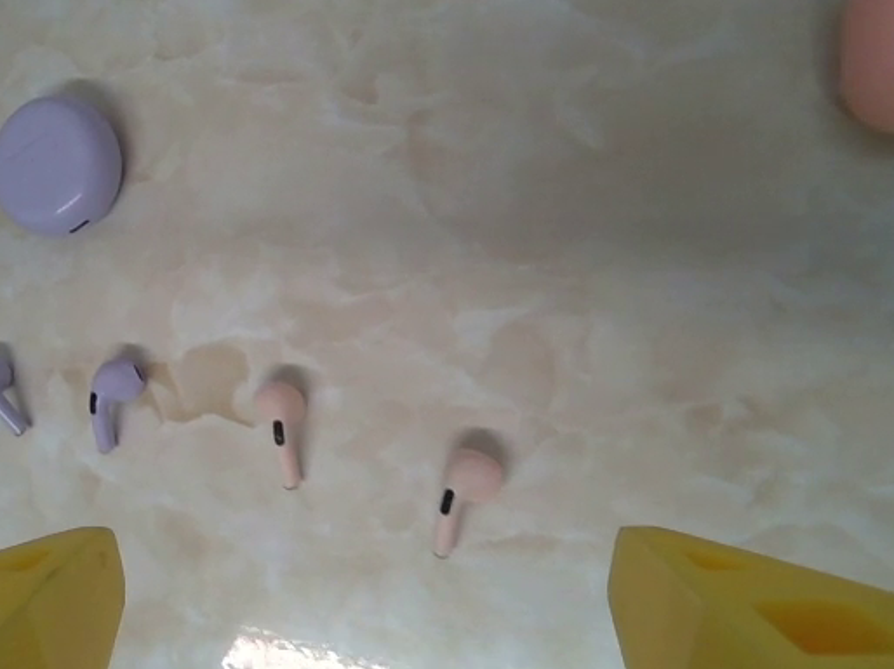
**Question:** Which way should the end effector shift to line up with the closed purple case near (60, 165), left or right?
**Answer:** left

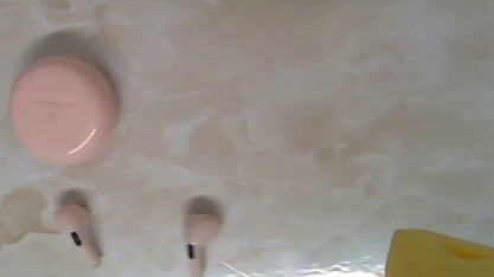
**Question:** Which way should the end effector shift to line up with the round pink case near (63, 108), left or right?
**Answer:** left

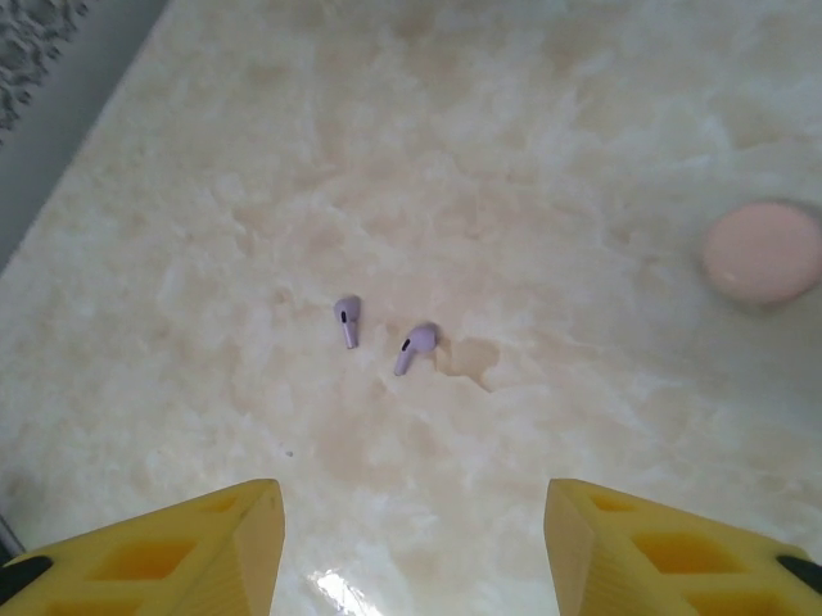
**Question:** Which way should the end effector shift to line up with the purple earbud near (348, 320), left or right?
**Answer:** left

